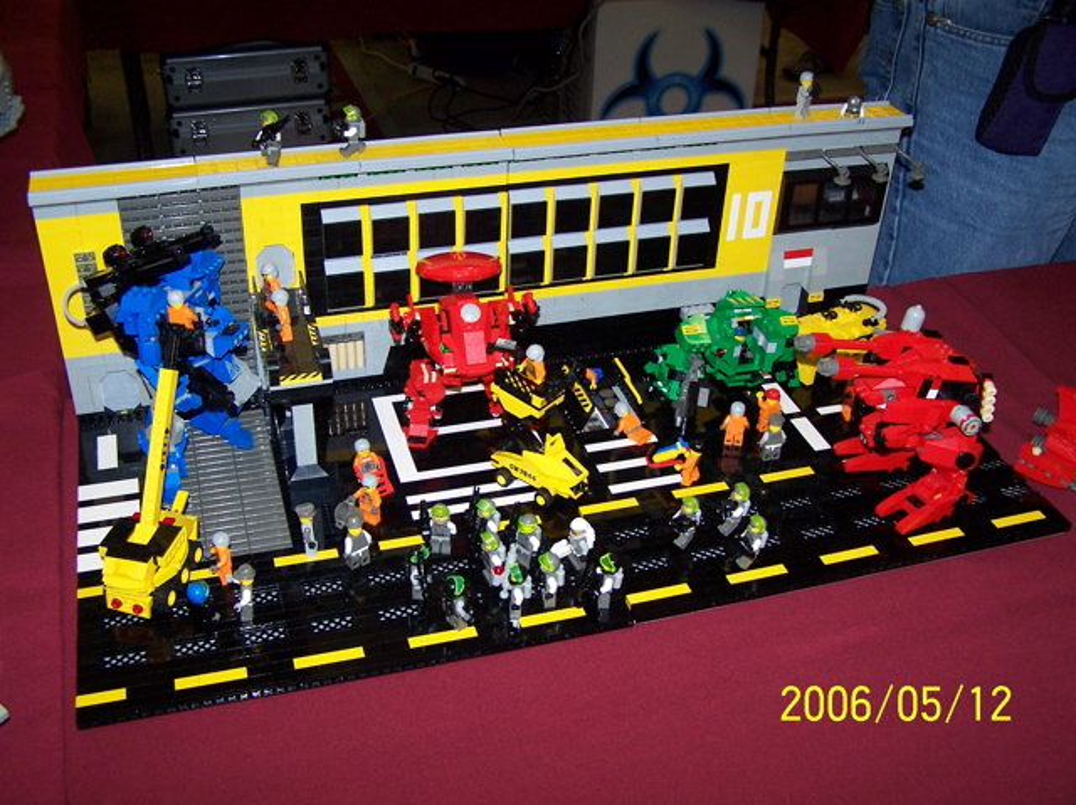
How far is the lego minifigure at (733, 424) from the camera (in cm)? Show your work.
Edges: (743, 402), (725, 453)
Physical size ≈ 4.6 cm
Size in pixels = sqrt((743 - 725)^2 + (453 - 402)^2) = 54 px
Focal length ≈ 1180 px
Distance = focal length * physical size / size in pixels = 1180 * 4.6 / 54 = 100.5 cm
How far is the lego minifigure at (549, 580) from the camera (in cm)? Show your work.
Edges: (550, 550), (552, 609)
Physical size ≈ 4.2 cm
Size in pixels = sqrt((552 - 550)^2 + (609 - 550)^2) = 59 px
Distance = focal length * physical size / size in pixels = 1180 * 4.2 / 59 = 84.0 cm
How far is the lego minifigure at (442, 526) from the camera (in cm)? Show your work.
Edges: (441, 503), (443, 556)
Physical size ≈ 4.0 cm
Size in pixels = sqrt((443 - 441)^2 + (556 - 503)^2) = 53 px
Distance = focal length * physical size / size in pixels = 1180 * 4.0 / 53 = 89.1 cm
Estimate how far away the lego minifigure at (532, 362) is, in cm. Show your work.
Edges: (531, 344), (536, 385)
Physical size ≈ 3.6 cm
Size in pixels = sqrt((536 - 531)^2 + (385 - 344)^2) = 41 px
Distance = focal length * physical size / size in pixels = 1180 * 3.6 / 41 = 103.6 cm
